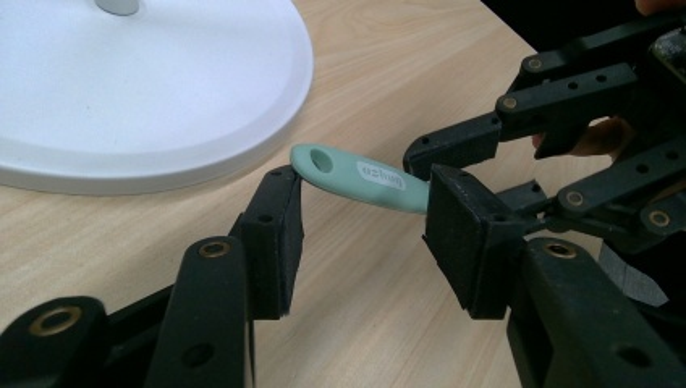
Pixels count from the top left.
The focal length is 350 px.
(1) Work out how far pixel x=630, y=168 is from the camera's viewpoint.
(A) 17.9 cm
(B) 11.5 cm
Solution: (B)
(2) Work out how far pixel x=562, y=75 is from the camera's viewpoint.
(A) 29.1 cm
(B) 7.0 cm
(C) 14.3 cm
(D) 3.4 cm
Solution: (C)
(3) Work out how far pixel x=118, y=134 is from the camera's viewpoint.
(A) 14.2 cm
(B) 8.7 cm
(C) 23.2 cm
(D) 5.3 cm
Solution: (A)
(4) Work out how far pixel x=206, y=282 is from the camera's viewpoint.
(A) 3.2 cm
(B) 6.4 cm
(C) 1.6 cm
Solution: (B)
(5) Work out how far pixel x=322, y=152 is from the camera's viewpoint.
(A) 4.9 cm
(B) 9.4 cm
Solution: (B)
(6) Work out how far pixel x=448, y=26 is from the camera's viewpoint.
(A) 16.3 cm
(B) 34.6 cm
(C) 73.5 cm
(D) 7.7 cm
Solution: (B)
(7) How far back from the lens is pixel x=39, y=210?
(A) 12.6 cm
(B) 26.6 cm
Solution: (A)
